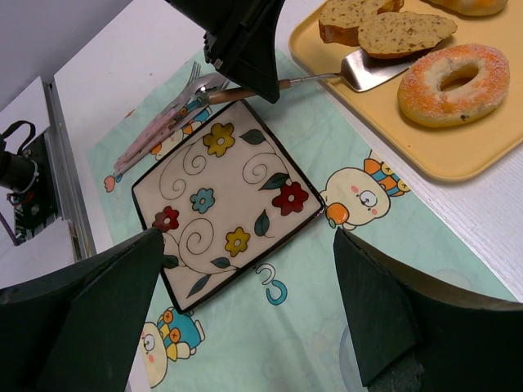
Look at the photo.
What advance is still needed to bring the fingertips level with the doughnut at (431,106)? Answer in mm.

About 186 mm.

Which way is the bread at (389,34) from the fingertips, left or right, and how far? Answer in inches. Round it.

Close to 6 in to the right.

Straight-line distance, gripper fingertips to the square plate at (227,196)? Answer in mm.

Distance is 257 mm.

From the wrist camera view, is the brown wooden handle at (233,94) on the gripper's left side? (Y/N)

Y

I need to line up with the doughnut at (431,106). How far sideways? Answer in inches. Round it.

Roughly 7 in to the right for the doughnut at (431,106).

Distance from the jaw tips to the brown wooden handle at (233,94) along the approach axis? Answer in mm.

It's 247 mm.

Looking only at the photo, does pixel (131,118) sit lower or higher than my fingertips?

In the photo, pixel (131,118) appears higher than the fingertips.

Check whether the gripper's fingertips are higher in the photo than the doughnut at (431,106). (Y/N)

N.

